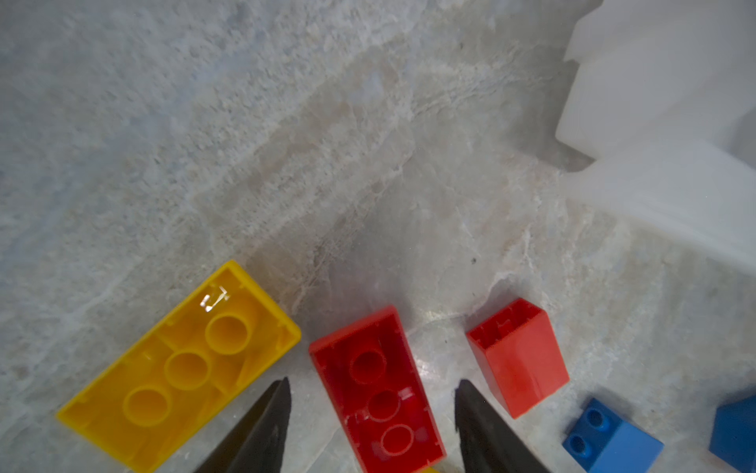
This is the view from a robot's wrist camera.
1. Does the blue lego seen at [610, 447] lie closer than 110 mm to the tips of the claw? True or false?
False.
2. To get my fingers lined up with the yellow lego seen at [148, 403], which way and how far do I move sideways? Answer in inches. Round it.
Left: 3 in.
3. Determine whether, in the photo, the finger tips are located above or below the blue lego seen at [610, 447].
Above.
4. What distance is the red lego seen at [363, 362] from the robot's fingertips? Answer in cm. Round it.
Roughly 1 cm.
